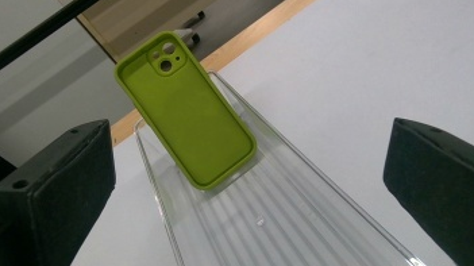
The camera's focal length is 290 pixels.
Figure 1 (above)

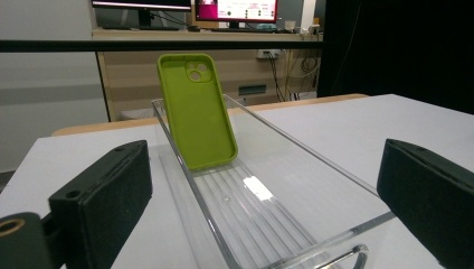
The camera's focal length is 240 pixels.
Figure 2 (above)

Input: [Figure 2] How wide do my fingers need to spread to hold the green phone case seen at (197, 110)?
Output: 7.7 centimetres
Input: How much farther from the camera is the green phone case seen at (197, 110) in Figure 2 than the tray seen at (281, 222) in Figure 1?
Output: 7.5 centimetres
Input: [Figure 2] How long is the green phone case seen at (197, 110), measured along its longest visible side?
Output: 15.6 centimetres
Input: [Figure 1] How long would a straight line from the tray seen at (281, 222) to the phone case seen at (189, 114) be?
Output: 13.1 centimetres
